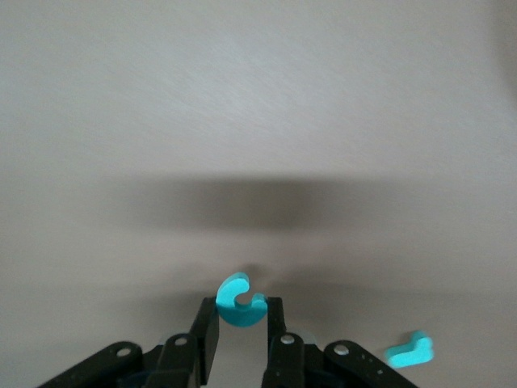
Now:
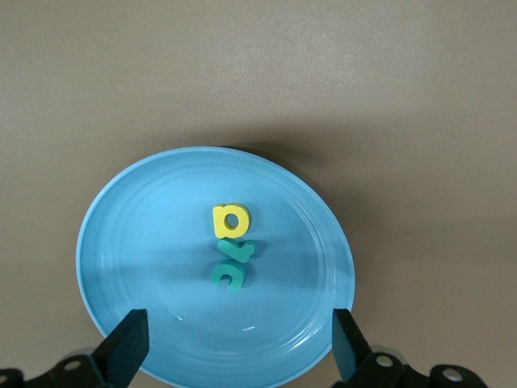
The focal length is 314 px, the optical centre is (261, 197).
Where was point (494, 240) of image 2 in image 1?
[108, 228]
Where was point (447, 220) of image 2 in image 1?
[47, 194]
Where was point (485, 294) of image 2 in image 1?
[106, 301]
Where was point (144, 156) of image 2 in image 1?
out of view
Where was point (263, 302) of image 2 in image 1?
out of view
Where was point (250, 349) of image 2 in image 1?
out of view
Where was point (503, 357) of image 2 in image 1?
out of view
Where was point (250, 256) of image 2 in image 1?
out of view
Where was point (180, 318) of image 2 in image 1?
out of view
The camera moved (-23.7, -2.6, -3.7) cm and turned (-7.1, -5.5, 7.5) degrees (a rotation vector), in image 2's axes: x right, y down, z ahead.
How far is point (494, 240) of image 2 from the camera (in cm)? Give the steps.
Same point in image 1: (108, 228)
Lens distortion: small
With the camera's turn undone = (108, 228) rotated by (7.1, 5.5, -7.5) degrees = (147, 205)
Shift in x = 147 − 494 = -347 px
Pixels from centre = 147 − 261 = -114 px
Depth = (focal length × move right − pixels from centre × move ahead) / shift = (314 × (-23.7) − (-114) × (-3.7)) / (-347) = (-7441.8 − 421.8) / (-347) = -7863.6 / (-347) = 22.7 cm
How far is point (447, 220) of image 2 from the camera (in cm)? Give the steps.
Same point in image 1: (47, 194)
Lens distortion: small
With the camera's turn undone = (47, 194) rotated by (7.1, 5.5, -7.5) degrees = (87, 181)
Shift in x = 87 − 447 = -360 px
Pixels from centre = 87 − 261 = -174 px
Depth = (focal length × move right − pixels from centre × move ahead) / shift = (314 × (-23.7) − (-174) × (-3.7)) / (-360) = (-7441.8 − 643.8) / (-360) = -8085.6 / (-360) = 22.5 cm
